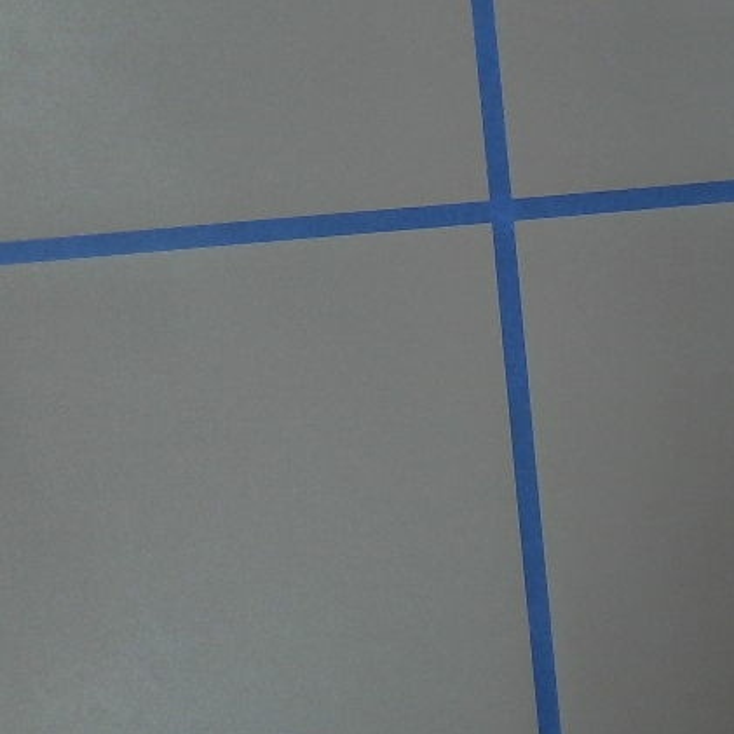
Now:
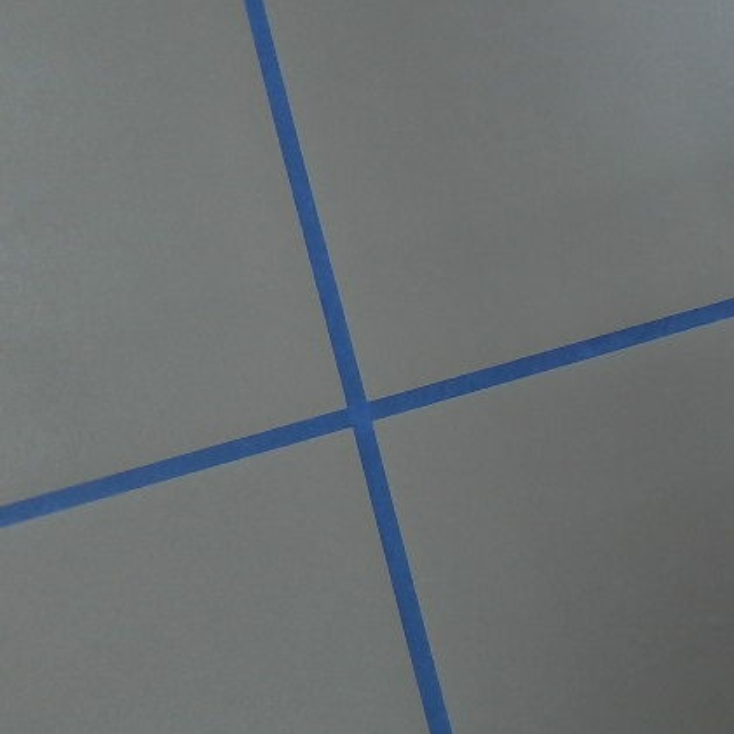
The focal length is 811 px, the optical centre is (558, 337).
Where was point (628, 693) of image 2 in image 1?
[730, 554]
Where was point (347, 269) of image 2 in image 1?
[515, 42]
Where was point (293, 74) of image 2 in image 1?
out of view
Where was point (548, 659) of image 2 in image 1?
[654, 505]
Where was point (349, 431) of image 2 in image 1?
[487, 226]
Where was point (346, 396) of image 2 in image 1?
[490, 189]
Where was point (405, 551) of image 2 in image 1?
[527, 366]
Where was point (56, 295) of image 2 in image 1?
[188, 8]
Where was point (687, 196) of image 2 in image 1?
out of view
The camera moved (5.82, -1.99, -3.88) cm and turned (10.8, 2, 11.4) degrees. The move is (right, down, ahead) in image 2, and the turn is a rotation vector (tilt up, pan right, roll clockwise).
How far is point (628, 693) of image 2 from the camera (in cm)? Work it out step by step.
In image 1: (730, 554)
Lens distortion: small
With the camera's turn undone = (730, 554) rotated by (-10.8, -2, -11.4) degrees = (769, 686)
Shift in x = 769 - 628 = 141 px
Pixels from centre = 769 - 558 = 211 px
Depth = (focal length * move right - pixels from centre * move ahead) / shift = (811 * 5.82 - 211 * (-3.88)) / 141 = (4720.02 - (-818.68)) / 141 = 5538.7 / 141 = 39.3 cm
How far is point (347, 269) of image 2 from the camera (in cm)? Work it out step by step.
In image 1: (515, 42)
Lens distortion: small
With the camera's turn undone = (515, 42) rotated by (-10.8, -2, -11.4) degrees = (449, 220)
Shift in x = 449 - 347 = 102 px
Pixels from centre = 449 - 558 = -109 px
Depth = (focal length * move right - pixels from centre * move ahead) / shift = (811 * 5.82 - (-109) * (-3.88)) / 102 = (4720.02 - 422.92) / 102 = 4297.1 / 102 = 42.1 cm
